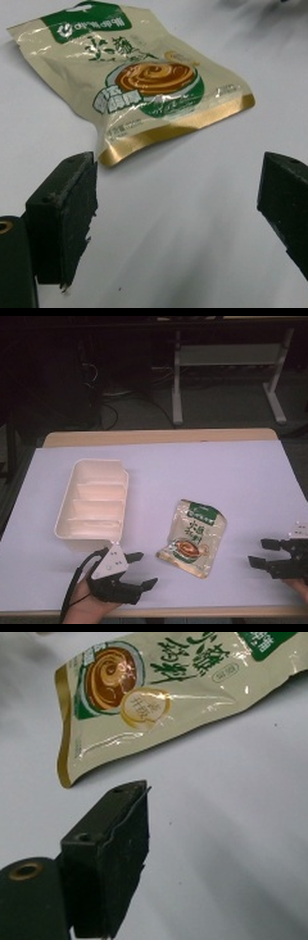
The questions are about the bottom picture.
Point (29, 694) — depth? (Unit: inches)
11.4 in, roughly.

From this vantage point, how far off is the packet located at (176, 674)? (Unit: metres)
It's roughly 0.203 m from the lens.

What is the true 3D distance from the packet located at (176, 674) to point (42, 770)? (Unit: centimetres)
Roughly 10.4 cm.

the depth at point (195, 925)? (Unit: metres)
Roughly 0.125 m.

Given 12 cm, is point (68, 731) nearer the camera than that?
No.

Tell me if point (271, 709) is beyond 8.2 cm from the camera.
Yes.

